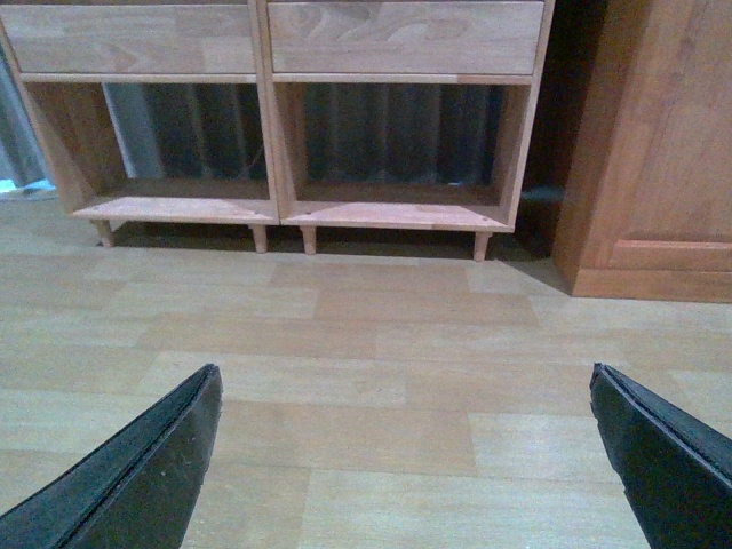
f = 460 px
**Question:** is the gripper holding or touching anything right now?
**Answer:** no, nothing

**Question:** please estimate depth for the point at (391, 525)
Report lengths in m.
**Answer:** 0.627 m

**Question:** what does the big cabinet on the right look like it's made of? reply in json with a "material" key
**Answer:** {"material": "wood"}

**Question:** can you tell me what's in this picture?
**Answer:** a low view across a pale plank-patterned floor toward light wooden shelf units with drawers and a darker cabinet on the right, with two dark gripper fingers poking in at the bottom corners.

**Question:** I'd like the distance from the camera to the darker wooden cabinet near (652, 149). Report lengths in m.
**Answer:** 0.897 m

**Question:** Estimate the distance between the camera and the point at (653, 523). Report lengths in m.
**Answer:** 0.082 m

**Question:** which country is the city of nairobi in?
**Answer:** kenya

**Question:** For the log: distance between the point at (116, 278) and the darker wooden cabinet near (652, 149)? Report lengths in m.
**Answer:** 1.266 m

